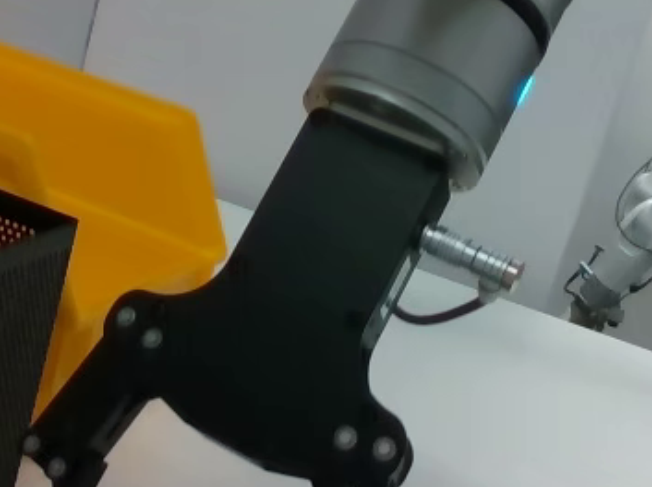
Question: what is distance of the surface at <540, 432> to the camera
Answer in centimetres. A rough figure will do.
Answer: 60 centimetres

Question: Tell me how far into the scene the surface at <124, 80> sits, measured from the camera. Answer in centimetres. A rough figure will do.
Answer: 87 centimetres

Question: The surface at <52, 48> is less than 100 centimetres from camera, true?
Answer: yes

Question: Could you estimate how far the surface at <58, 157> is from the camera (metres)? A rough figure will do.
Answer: 0.54 metres

